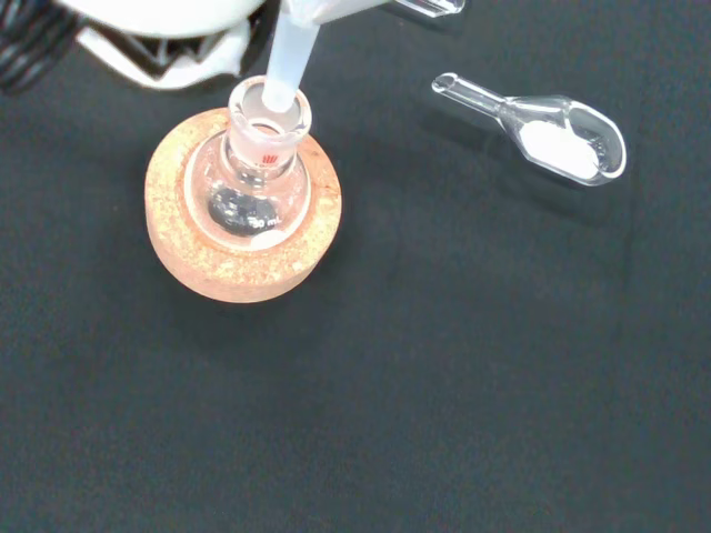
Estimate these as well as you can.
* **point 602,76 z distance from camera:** 38.3 centimeters
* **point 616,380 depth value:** 32.7 centimeters
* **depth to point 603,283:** 34.2 centimeters
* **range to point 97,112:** 29.5 centimeters
